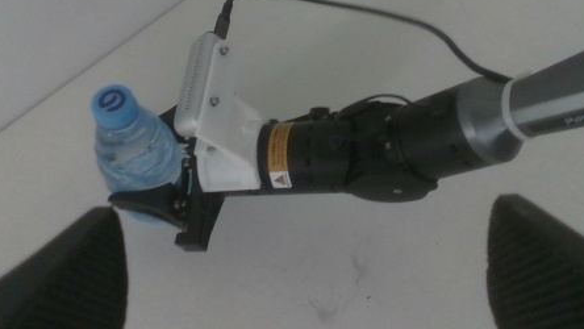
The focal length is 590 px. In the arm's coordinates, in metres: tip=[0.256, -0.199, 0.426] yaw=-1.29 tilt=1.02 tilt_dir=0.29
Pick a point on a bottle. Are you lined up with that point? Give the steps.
Bottle: pixel (132, 148)
Spot straight below the gripper: below the image
Gap right in the image: about -0.130 m
Gap up in the image: about 0.189 m
Image right, in the arm's axes = (cos(yaw), sin(yaw)) = (cos(-1.29), sin(-1.29)) = (0.277, -0.961)
Image up, in the arm's axes = (-sin(yaw), cos(yaw)) = (0.961, 0.277)
Move = gap right * image right + gap up * image up = -0.130 * (0.277, -0.961) + 0.189 * (0.961, 0.277) = (0.146, 0.177) m
New position = tip + move = (0.256, -0.199) + (0.146, 0.177) = (0.402, -0.022) m
Distance to move = sqrt(0.146^2 + 0.177^2) = 0.229 m
Lined up (within 0.02 m)? 0.229 >= 0.02, so no
